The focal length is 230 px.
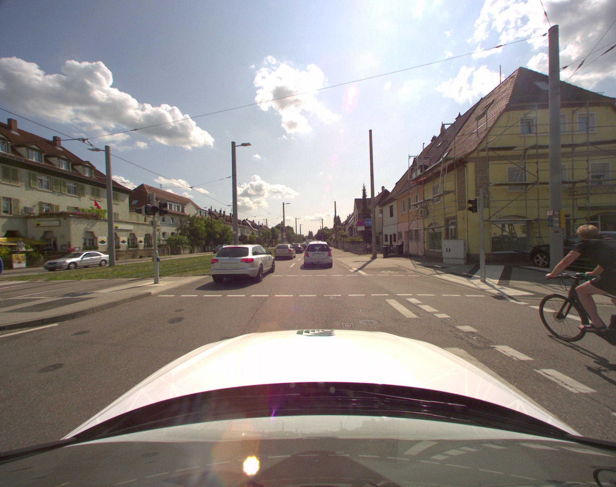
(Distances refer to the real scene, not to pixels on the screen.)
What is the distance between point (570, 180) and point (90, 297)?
2153 centimetres

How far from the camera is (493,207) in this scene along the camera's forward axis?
524 inches

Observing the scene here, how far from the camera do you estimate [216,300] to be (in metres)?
6.33

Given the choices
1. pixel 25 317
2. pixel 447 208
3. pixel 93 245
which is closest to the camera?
pixel 25 317

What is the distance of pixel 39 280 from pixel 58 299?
26.2 feet

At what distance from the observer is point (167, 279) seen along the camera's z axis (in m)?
10.2

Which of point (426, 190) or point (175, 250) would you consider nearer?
point (426, 190)

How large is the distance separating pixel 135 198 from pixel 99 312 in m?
49.6

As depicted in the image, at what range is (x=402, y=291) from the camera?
717 centimetres

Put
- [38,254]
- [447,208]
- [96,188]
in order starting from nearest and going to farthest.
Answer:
[447,208] → [38,254] → [96,188]

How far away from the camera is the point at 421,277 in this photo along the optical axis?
10075 mm

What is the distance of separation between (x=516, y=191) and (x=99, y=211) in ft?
130

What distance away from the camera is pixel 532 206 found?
13.4 meters

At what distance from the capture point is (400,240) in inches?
992

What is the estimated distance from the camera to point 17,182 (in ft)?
76.0

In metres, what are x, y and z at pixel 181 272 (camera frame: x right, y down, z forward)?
(-7.14, 1.64, 12.62)

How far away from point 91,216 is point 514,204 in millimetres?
38563

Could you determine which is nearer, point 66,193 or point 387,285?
point 387,285

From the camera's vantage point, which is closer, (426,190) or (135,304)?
(135,304)

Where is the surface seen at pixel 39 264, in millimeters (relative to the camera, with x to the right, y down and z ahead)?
(-24938, 2048, 21044)

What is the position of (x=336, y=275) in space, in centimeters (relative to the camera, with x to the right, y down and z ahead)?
(114, 151, 1074)

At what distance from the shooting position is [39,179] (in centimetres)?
2512

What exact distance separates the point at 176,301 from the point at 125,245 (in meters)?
32.0
